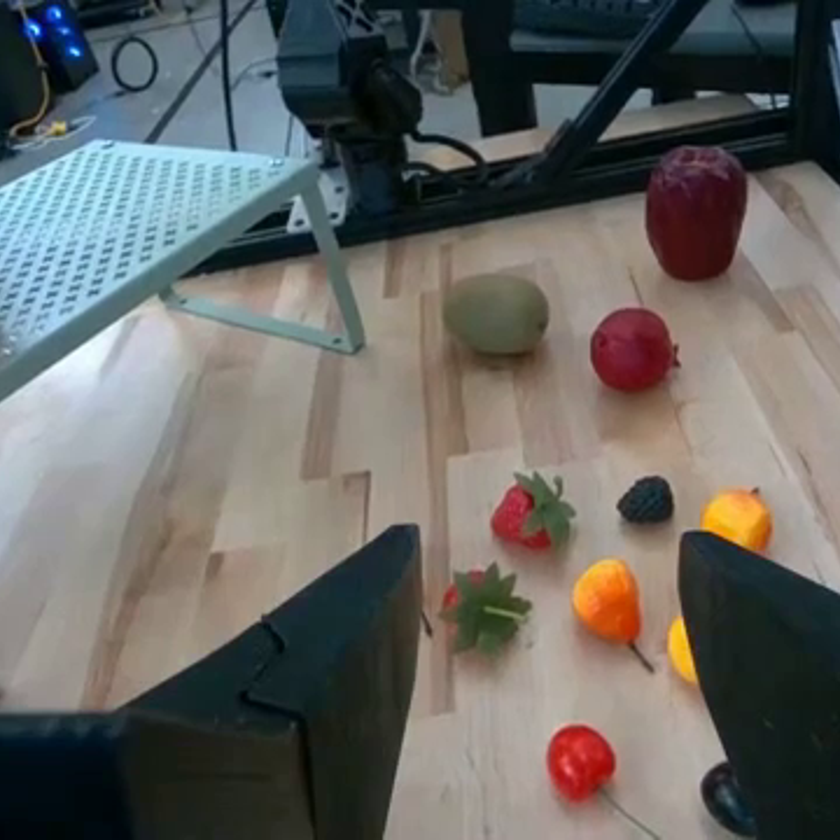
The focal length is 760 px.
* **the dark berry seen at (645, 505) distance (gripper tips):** 263 millimeters
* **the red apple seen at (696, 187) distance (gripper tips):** 424 millimeters
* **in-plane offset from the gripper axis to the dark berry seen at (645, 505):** 67 millimeters to the right / 104 millimeters down
